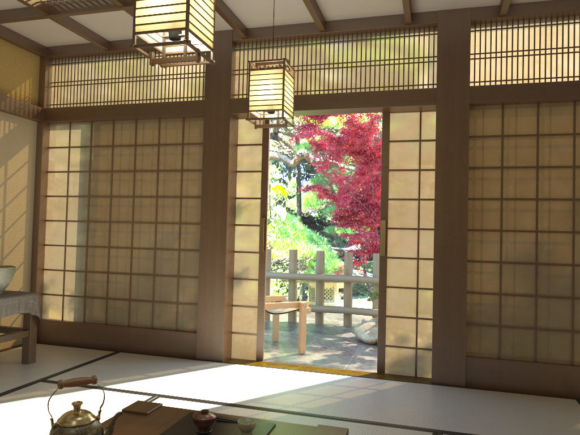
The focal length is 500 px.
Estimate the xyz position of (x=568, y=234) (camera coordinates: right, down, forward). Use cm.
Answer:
(213, 13, 383)

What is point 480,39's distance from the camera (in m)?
4.05

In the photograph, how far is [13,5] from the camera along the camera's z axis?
419 cm

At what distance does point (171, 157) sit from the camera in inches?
188

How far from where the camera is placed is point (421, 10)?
4076 mm

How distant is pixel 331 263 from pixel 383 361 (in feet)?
20.6

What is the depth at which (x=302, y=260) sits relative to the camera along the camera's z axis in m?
10.6

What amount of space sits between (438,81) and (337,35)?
99 cm

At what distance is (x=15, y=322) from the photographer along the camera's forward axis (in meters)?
4.89

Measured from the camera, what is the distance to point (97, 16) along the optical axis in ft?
14.3

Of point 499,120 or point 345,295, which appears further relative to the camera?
point 345,295

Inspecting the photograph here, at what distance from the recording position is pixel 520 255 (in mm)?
3914

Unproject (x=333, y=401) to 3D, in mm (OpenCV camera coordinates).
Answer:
(299, 1274, 3471)

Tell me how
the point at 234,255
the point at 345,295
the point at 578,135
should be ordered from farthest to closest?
the point at 345,295, the point at 234,255, the point at 578,135

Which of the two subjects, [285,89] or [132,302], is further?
[132,302]

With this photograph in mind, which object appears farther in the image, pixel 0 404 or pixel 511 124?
pixel 511 124

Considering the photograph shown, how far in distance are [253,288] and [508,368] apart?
87.2 inches

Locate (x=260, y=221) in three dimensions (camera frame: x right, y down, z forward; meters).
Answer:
(-0.27, 0.03, 4.57)

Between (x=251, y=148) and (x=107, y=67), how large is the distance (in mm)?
1719

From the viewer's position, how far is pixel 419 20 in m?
4.11

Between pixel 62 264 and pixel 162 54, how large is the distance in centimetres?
382

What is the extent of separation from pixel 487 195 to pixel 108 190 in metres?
3.50

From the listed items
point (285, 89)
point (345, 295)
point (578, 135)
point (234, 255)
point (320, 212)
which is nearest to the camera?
point (285, 89)
